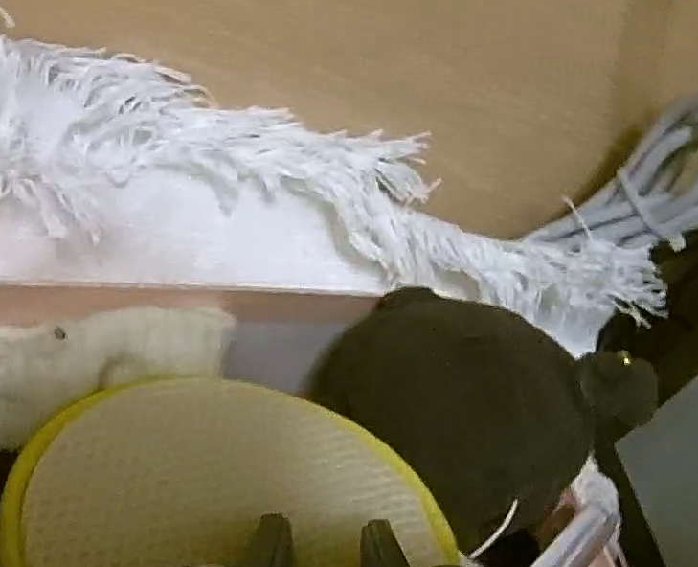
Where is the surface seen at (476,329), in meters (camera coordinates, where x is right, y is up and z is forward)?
(0.038, -0.013, 0.211)

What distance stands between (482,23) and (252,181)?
0.102 m

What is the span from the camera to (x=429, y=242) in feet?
0.904

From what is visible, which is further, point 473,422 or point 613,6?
point 613,6

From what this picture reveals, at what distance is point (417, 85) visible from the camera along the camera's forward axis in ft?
0.854

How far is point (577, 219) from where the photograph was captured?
299 millimetres

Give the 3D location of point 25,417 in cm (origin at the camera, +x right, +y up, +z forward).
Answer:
(-8.1, -3.2, 16.3)

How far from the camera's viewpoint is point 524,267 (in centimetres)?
28.9

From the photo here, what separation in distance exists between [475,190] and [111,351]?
181 mm

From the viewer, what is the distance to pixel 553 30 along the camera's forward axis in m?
0.256

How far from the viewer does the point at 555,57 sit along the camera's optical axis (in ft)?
0.871

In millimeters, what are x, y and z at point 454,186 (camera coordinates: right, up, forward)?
(44, 41, 297)

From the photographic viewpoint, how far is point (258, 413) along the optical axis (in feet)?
0.548

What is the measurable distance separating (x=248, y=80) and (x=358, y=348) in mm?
100

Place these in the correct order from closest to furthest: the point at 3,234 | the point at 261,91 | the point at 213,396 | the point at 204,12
1. the point at 213,396
2. the point at 3,234
3. the point at 204,12
4. the point at 261,91

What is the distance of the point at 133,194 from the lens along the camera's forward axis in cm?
21.7

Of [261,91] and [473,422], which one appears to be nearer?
[473,422]

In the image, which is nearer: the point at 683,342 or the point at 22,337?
the point at 22,337

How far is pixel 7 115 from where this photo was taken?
0.183 m

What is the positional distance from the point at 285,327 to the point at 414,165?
9.6cm

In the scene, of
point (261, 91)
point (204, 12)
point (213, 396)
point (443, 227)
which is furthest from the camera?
point (443, 227)

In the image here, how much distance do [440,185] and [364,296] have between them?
81 mm

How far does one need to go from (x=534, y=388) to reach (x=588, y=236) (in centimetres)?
11.7
